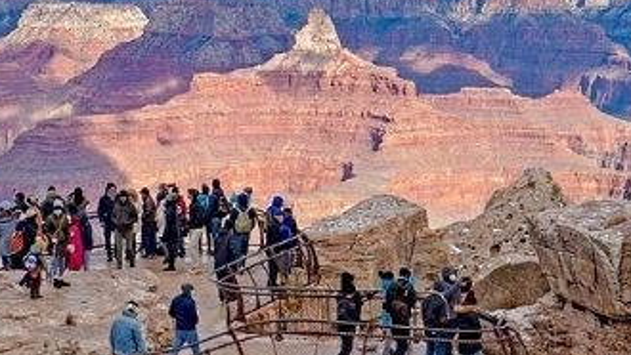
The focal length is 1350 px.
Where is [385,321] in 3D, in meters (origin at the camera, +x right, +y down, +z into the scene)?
(0.98, 2.03, 18.97)

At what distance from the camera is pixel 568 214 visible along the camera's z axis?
65.9 feet

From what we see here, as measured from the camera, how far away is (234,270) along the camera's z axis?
72.7ft

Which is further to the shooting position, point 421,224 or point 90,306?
point 421,224

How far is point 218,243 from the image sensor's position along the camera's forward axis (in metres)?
22.5

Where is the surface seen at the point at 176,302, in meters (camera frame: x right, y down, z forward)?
(-1.78, 1.61, 17.33)

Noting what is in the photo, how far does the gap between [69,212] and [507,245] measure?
8.05m

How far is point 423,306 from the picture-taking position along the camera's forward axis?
18.7m

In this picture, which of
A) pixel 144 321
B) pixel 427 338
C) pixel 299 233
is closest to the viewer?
pixel 427 338

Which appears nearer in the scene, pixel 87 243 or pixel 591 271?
pixel 591 271

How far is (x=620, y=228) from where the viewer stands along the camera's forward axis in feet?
61.1

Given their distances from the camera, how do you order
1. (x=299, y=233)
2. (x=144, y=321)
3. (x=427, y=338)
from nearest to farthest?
1. (x=427, y=338)
2. (x=144, y=321)
3. (x=299, y=233)

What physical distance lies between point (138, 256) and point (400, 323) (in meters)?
9.54

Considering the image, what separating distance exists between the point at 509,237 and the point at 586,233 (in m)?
6.93

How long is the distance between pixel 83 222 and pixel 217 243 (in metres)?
2.79

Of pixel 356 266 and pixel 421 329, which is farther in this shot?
pixel 356 266

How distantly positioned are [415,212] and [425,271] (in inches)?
44.7

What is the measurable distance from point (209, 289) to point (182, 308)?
22.0ft

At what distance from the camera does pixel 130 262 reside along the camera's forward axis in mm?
24544

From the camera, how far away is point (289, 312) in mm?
22318

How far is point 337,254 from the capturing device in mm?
23395

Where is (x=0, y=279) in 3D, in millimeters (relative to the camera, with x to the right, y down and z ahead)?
(-5079, 1652, 21767)

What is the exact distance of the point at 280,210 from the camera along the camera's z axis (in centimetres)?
2404
